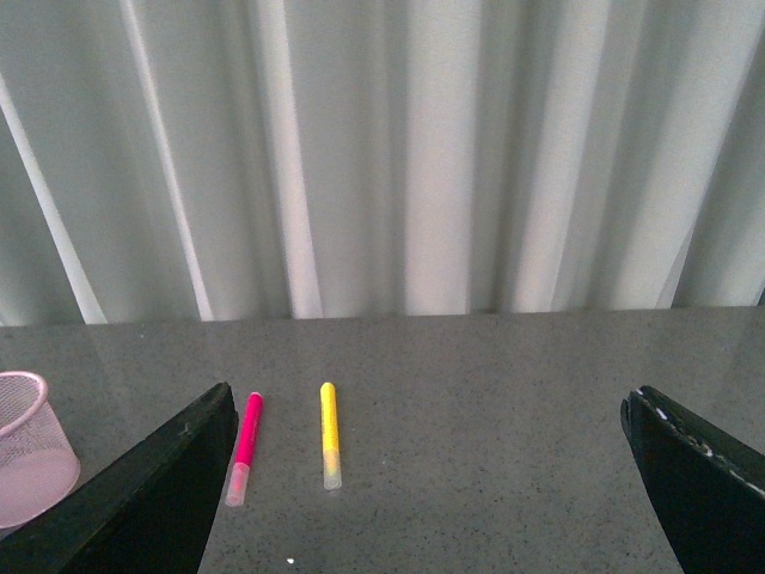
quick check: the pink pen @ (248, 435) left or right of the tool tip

left

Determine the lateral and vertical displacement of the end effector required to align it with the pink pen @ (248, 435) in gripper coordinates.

left: 0.140 m and down: 0.280 m

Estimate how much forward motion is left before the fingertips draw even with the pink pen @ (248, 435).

0.252 m

